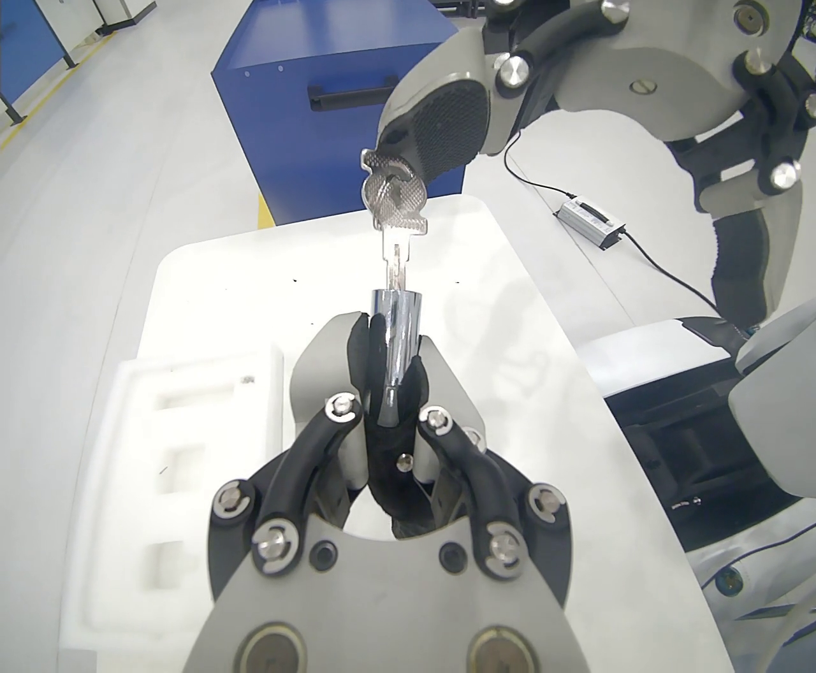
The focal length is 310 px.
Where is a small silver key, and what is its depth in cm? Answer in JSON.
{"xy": [395, 197], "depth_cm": 10.9}
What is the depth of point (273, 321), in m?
0.451
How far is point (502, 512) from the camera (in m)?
0.064
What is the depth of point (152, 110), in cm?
218.8
